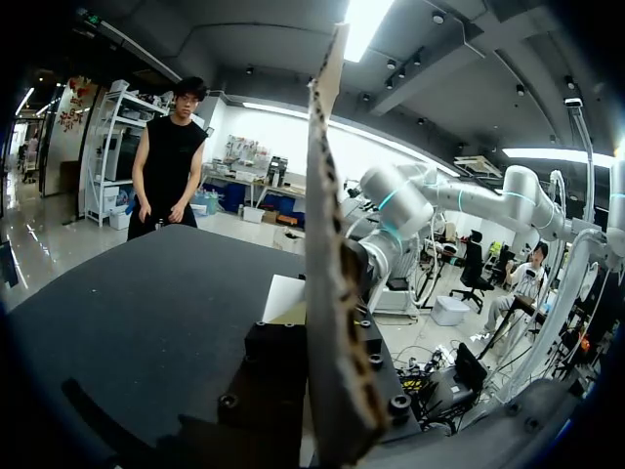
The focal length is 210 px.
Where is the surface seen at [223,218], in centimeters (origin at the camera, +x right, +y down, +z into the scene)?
(-174.6, -20.9, 368.7)

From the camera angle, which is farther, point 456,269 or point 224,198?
point 456,269

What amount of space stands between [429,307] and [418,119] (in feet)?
13.951

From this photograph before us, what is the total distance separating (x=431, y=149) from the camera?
170.32 inches

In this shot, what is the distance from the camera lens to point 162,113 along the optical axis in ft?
7.541

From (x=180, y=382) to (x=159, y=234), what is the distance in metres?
0.529

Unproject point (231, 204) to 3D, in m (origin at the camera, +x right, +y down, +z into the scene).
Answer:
(-1.777, -0.531, 4.190)

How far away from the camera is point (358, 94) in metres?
3.887

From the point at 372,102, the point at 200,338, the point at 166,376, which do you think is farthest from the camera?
the point at 372,102

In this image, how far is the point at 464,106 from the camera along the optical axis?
99.97 inches

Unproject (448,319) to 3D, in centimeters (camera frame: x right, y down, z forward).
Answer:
(146.2, 98.7, 173.3)

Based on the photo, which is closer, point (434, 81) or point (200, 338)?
point (200, 338)

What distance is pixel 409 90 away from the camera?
2.486 meters

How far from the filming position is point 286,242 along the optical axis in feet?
7.627

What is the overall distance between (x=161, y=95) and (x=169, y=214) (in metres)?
3.206

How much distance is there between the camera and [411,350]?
132.6cm

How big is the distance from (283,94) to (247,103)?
3.083 ft

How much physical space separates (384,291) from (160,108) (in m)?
3.975

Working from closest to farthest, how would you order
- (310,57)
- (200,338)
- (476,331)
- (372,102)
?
(200,338) → (476,331) → (310,57) → (372,102)

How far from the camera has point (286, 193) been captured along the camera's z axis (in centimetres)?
441.8

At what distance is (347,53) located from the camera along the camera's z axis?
5.050 ft

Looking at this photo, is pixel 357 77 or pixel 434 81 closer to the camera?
pixel 434 81

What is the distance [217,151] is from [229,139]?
1.438ft
